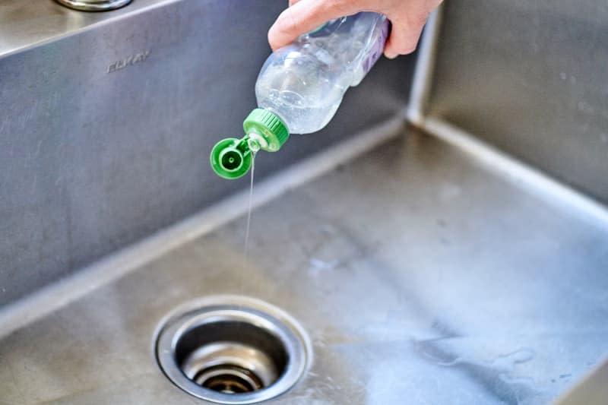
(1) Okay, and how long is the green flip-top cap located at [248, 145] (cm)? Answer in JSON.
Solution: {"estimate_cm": 5.8}
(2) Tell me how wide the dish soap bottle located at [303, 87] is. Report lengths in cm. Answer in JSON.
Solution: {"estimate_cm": 6.4}
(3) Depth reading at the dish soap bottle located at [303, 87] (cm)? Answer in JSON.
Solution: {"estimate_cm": 103.7}
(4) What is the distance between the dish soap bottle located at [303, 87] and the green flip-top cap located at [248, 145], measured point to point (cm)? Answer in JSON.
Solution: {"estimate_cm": 8.9}
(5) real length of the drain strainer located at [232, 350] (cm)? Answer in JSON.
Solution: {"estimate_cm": 11.8}
